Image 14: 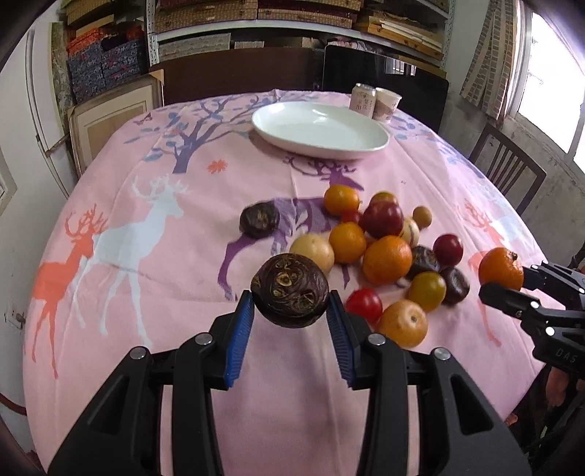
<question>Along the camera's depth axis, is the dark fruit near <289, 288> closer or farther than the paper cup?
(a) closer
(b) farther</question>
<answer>a</answer>
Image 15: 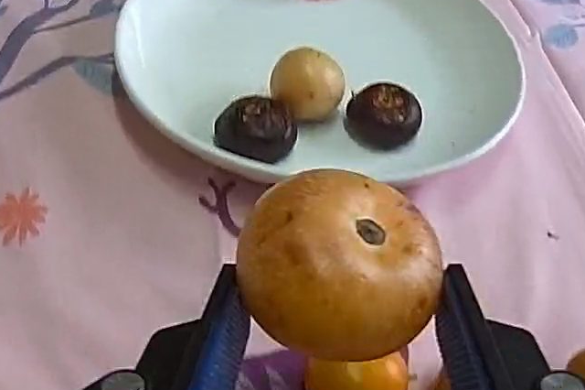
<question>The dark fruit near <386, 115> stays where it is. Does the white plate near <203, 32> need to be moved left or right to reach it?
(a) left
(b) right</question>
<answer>b</answer>
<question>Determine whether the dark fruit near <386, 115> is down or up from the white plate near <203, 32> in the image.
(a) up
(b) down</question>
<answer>b</answer>
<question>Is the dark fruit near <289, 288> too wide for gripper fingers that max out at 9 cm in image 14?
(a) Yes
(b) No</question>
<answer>b</answer>
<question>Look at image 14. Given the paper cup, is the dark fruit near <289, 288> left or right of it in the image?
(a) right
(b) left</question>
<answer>b</answer>
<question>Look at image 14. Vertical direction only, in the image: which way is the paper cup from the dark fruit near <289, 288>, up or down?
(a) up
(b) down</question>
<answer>a</answer>
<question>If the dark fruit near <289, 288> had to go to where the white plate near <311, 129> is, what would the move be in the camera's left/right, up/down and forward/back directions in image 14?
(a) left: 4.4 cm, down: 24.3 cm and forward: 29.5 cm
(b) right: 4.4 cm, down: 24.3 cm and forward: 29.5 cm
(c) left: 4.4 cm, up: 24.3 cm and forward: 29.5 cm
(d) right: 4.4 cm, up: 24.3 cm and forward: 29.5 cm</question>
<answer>d</answer>
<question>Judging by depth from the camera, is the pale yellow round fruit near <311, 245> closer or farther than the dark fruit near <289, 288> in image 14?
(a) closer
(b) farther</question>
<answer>b</answer>
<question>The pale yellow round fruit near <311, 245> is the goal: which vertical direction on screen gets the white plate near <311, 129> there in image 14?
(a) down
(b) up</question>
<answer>a</answer>
